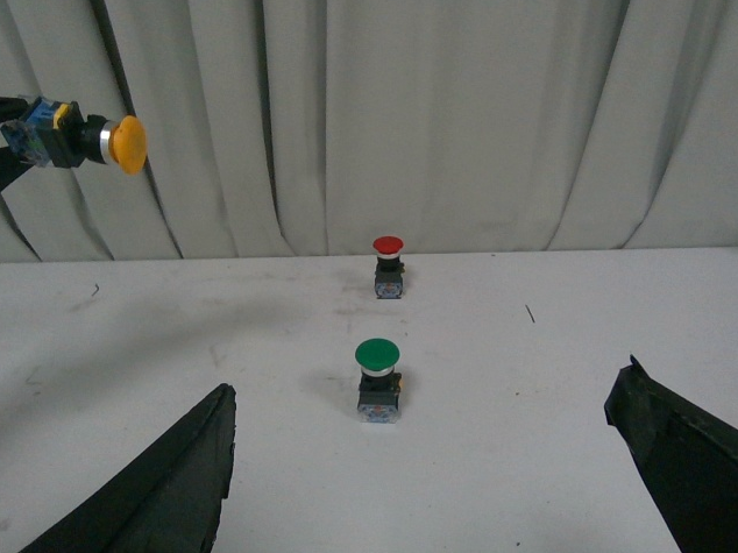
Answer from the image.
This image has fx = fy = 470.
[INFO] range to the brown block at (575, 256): Not in this picture
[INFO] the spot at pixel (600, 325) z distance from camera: 54.1 cm
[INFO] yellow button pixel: (82, 136)
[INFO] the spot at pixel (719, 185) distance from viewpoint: 62.1 cm
